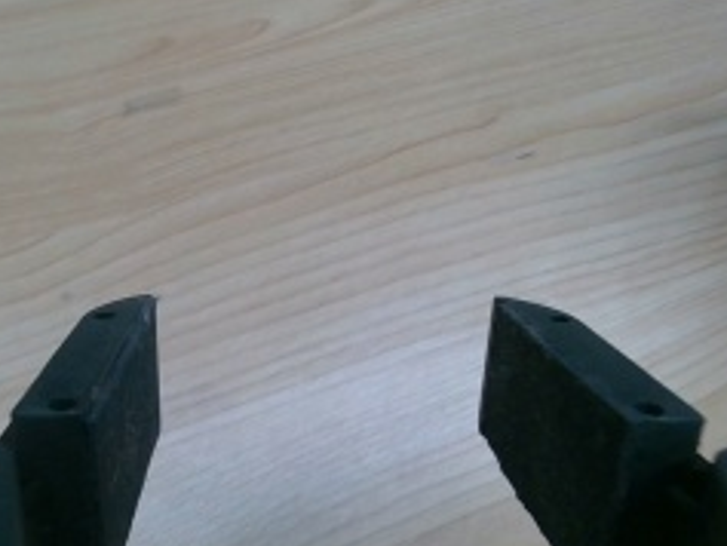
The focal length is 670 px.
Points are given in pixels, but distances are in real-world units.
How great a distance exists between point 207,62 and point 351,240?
0.106 m

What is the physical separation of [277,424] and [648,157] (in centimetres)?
16.1

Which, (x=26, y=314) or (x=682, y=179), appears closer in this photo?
(x=26, y=314)

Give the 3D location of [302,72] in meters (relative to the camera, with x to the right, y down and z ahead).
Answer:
(-0.024, -0.076, 0.254)

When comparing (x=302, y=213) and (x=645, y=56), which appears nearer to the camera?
(x=302, y=213)

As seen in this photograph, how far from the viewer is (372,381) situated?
0.544ft

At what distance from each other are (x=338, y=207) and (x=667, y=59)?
0.529ft

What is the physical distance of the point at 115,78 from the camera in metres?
0.238

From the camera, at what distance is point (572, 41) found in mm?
289

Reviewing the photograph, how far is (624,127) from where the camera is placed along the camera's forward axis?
0.251 m

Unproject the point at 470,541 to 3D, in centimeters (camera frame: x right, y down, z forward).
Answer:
(2.2, 5.7, 14.3)

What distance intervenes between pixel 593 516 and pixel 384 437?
82mm

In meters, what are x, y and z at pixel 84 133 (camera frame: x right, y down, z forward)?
(-0.094, -0.048, 0.215)

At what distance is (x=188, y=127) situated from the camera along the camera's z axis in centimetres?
22.4

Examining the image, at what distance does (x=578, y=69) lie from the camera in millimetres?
275

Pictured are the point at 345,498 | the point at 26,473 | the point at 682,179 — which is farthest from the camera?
the point at 682,179

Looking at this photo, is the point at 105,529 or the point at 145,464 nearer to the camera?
the point at 105,529

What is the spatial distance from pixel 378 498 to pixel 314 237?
0.081 meters

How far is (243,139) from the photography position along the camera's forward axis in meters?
0.223

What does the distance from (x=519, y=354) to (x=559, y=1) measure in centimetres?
26.0

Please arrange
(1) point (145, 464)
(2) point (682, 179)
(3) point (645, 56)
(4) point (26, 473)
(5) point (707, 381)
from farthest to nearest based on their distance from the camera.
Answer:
(3) point (645, 56)
(2) point (682, 179)
(5) point (707, 381)
(1) point (145, 464)
(4) point (26, 473)

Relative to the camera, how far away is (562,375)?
0.280ft

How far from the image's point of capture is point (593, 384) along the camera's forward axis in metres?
0.081
